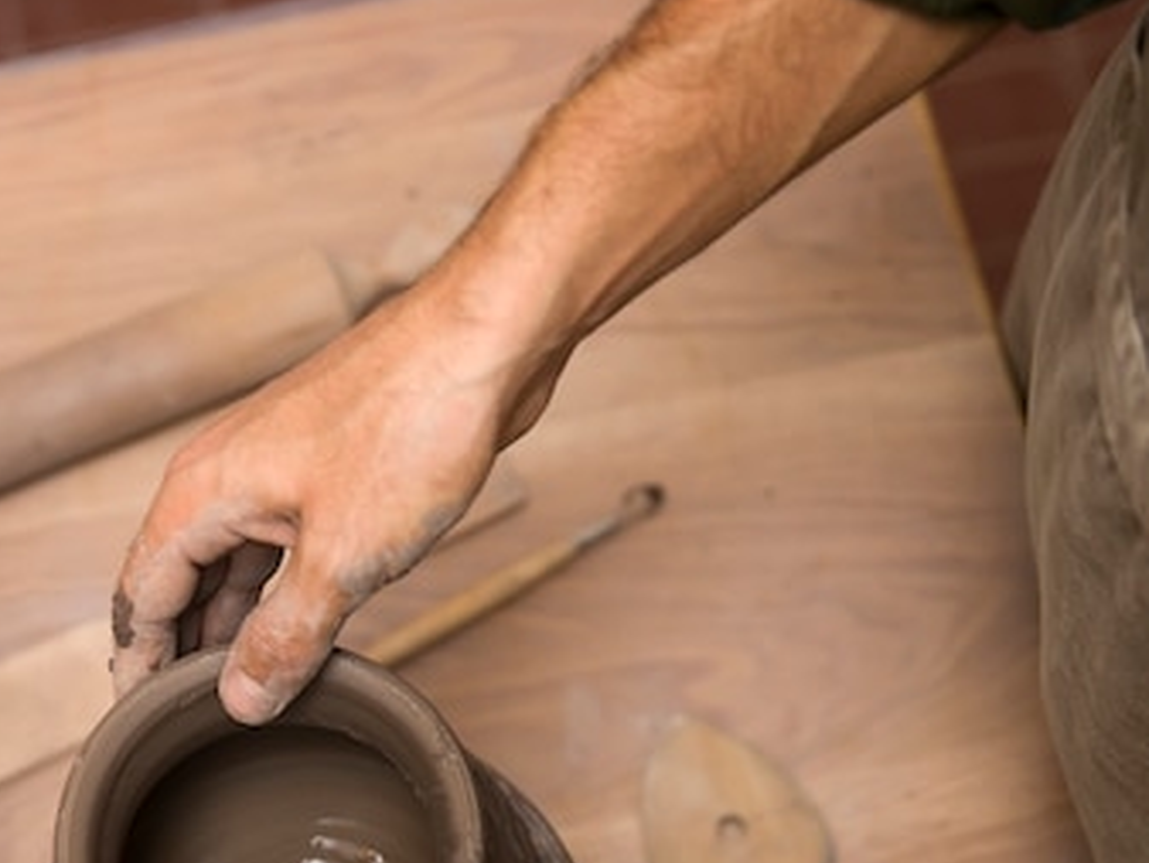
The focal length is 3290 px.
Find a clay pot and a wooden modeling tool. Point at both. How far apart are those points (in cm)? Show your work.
Clay pot: at (233, 844), depth: about 110.1 cm
Wooden modeling tool: at (513, 581), depth: about 127.4 cm
Difference in the image plane: about 14.1 cm
Depth difference = 127.4 - 110.1 = 17.3 cm
Total distance = sqrt(difference in the image plane^2 + depth difference^2) = sqrt(14.1^2 + 17.3^2) = 22.3 cm
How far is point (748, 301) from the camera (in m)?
1.34
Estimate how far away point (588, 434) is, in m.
1.31
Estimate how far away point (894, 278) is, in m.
1.34
